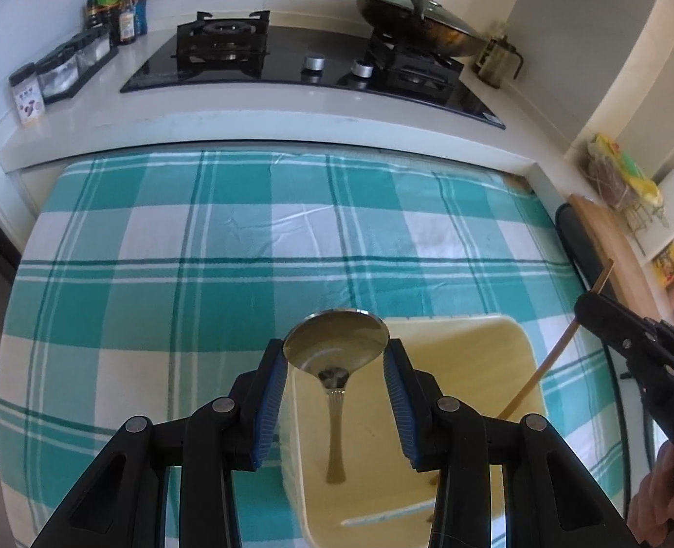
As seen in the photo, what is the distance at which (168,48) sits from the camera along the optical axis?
42.9cm

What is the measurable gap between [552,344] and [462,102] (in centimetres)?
51.2

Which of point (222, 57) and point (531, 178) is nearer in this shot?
point (222, 57)

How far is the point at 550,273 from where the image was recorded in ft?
1.335

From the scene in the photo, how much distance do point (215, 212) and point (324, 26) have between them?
2.425 ft

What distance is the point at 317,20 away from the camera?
0.638 m

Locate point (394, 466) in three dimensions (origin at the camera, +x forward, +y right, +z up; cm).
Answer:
(20.9, 4.8, -16.0)

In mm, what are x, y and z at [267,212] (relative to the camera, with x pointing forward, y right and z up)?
(335, -79, 71)

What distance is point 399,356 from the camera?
0.108 meters

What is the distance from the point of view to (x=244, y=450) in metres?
0.065

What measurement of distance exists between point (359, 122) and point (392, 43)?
316 millimetres

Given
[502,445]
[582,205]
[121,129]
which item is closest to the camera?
[502,445]

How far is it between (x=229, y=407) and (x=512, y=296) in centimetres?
39.2

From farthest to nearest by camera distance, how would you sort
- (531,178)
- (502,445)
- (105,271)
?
(531,178) > (105,271) > (502,445)

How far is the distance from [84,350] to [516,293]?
0.518 metres

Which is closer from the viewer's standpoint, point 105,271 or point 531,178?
point 105,271

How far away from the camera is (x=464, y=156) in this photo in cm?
47.0

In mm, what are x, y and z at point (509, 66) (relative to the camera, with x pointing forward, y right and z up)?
(672, 556, 660)

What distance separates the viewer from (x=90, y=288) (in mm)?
236

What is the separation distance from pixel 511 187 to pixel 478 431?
1.881 feet

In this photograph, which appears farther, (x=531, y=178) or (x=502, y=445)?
(x=531, y=178)

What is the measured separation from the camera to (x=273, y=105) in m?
0.361

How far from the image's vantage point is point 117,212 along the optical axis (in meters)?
0.288
